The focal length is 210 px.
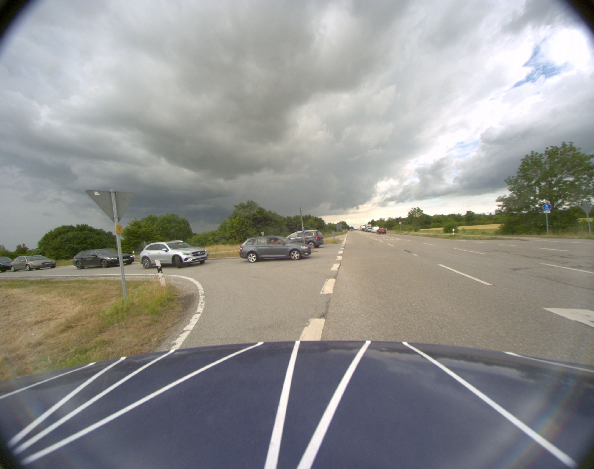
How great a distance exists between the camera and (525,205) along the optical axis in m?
20.1

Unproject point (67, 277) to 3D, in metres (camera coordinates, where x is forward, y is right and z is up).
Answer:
(13.46, -14.91, -2.60)

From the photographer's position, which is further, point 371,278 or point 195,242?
point 195,242

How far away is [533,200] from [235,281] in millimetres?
28231

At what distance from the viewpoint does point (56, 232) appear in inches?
1813

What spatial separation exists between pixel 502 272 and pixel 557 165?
27198 millimetres

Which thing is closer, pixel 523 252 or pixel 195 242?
pixel 523 252

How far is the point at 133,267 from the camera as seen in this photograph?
15.9 metres

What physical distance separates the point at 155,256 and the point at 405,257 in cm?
1452

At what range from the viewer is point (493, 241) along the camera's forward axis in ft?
58.8

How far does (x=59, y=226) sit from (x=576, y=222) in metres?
82.6

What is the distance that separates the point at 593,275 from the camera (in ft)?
19.5

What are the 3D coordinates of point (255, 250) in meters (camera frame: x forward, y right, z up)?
(11.81, -2.40, -0.76)

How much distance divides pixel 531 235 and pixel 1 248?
401 feet

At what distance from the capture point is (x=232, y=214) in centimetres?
4730

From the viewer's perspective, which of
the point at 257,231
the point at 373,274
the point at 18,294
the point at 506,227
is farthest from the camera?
the point at 257,231

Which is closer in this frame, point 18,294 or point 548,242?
point 18,294

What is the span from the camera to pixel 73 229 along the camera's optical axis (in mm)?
47166

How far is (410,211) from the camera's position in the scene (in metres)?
55.0

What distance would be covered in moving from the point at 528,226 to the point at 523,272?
23.1m

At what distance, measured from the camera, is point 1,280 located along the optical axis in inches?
570

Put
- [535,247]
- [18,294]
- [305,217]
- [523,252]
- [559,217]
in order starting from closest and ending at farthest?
[18,294], [523,252], [535,247], [559,217], [305,217]

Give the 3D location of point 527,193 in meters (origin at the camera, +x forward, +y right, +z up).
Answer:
(20.96, 23.06, 4.38)
